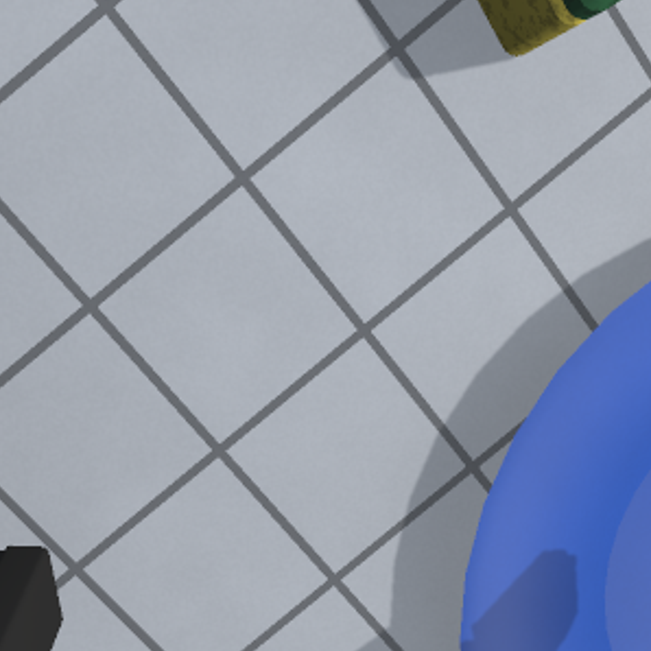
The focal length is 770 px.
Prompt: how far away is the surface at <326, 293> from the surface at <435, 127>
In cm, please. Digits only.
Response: 3.3

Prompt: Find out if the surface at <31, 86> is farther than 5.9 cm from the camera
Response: Yes

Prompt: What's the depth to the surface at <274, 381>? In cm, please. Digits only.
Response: 13.5

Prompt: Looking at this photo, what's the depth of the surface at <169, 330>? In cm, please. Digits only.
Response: 13.1

